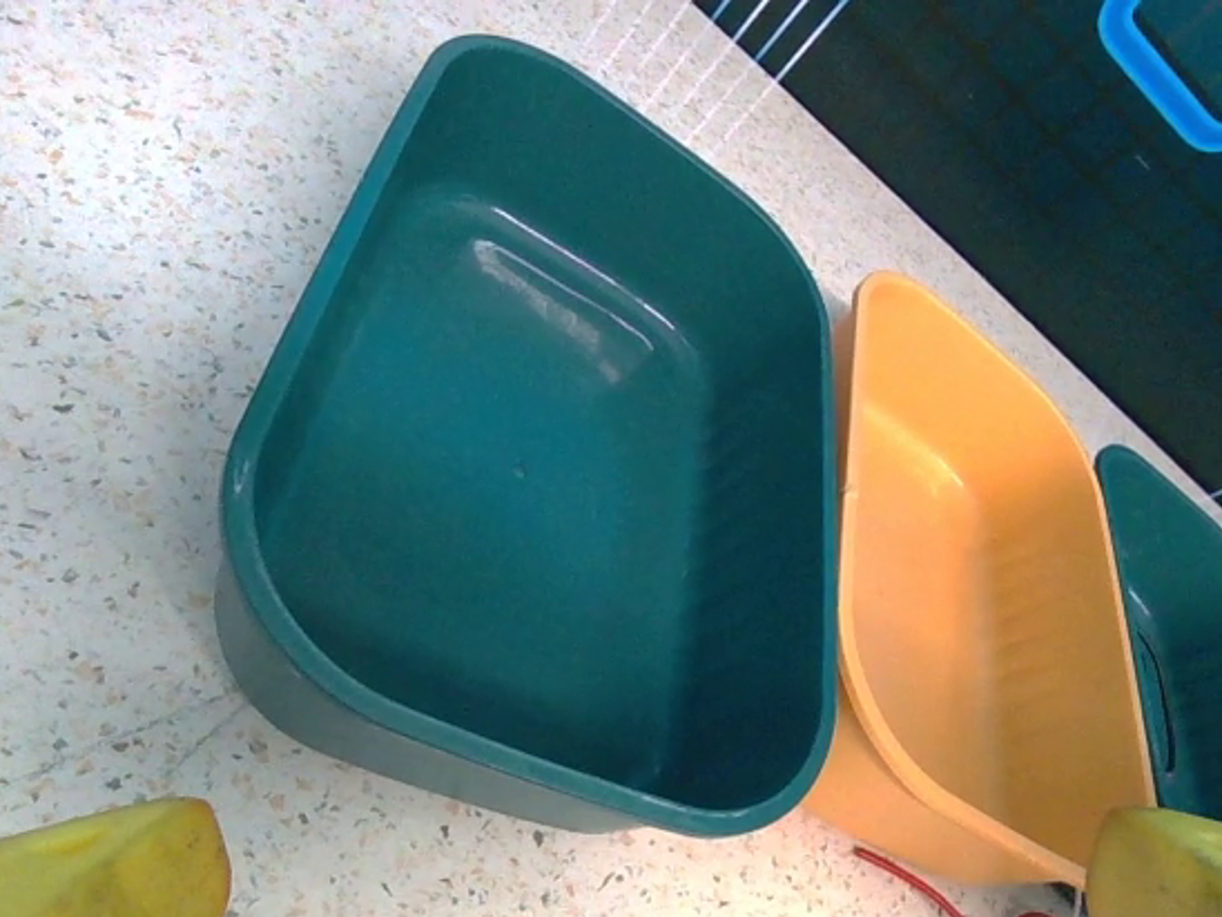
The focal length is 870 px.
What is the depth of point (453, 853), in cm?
22.5
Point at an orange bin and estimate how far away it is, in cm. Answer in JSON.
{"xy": [991, 741], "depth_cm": 37.2}
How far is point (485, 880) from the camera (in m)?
0.227
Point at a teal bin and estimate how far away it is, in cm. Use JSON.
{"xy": [525, 585], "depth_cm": 27.1}
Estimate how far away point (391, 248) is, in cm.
29.3
